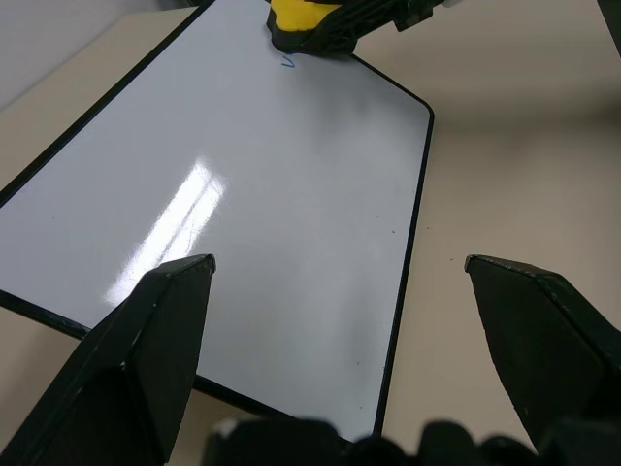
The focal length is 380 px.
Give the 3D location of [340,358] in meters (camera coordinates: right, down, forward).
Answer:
(0.015, 0.064, 0.198)

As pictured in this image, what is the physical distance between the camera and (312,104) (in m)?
0.268

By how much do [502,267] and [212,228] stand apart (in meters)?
0.139

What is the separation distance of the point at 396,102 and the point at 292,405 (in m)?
0.249

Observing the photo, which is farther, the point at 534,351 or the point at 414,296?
the point at 414,296

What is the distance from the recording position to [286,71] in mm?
268

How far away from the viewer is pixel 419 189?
0.931ft

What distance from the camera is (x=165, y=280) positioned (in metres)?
0.075

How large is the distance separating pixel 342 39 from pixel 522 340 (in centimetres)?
26.4

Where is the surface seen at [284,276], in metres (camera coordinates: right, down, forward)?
(-0.014, 0.022, 0.201)

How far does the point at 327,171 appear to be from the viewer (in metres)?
0.248

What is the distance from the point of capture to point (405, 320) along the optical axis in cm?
23.7

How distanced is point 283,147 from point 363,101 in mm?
95

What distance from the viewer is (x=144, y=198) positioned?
17.4 centimetres

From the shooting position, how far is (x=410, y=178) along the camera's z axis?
11.21 inches

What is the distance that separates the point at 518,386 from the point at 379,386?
133mm

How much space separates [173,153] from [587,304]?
0.594 ft

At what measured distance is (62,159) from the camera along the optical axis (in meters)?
0.157

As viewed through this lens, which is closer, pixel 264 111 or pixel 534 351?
pixel 534 351

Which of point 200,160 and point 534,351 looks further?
point 200,160

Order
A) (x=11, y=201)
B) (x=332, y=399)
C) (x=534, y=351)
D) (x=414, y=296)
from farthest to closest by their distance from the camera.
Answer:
(x=414, y=296)
(x=332, y=399)
(x=11, y=201)
(x=534, y=351)

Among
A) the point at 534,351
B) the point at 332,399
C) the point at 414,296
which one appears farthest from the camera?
the point at 414,296

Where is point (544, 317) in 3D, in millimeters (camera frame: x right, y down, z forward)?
(44, 16, 71)
